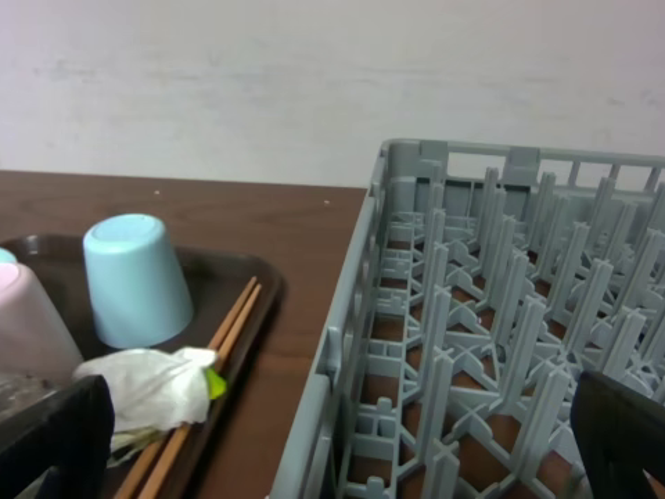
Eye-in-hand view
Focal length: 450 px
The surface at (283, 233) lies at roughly 0.503 m from the camera.
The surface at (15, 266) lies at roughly 0.283 m from the camera.
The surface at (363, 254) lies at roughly 0.294 m from the camera.
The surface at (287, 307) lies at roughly 0.393 m from the camera.
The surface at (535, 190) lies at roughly 0.461 m from the camera.
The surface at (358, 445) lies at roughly 0.260 m from the camera.
